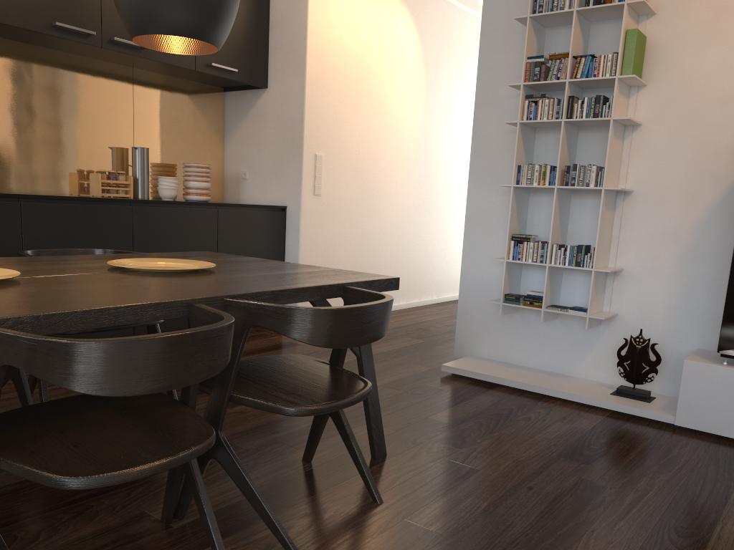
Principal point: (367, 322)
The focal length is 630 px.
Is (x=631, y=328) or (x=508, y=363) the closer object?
(x=631, y=328)

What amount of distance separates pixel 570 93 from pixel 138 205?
8.13 ft

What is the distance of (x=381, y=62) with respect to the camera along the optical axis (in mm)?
5072

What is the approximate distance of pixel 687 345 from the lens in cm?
315

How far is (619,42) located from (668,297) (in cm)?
130

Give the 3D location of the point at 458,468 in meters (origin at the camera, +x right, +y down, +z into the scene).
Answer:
(0.33, 0.54, 2.32)

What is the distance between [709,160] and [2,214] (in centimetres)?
343

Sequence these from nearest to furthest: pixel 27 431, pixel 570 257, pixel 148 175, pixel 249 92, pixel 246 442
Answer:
pixel 27 431 → pixel 246 442 → pixel 570 257 → pixel 148 175 → pixel 249 92

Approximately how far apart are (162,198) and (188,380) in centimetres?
348

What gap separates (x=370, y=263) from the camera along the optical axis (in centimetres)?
537

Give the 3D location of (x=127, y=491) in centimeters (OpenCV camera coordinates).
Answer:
(-75, 53, 200)

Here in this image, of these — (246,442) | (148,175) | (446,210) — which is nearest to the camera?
(246,442)

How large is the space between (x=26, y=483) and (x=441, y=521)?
132 centimetres

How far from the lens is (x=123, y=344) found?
1.14 metres

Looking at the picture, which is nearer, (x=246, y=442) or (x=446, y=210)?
(x=246, y=442)

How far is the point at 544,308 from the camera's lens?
335cm

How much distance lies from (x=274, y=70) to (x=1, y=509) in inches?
144

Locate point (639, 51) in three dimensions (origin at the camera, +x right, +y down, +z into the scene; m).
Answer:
(1.30, -1.29, 3.02)

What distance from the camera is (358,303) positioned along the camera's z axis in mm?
2007

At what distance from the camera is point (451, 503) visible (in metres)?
2.04

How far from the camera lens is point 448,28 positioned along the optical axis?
5760 mm

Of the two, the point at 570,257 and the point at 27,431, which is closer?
the point at 27,431

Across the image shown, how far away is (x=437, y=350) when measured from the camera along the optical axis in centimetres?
423
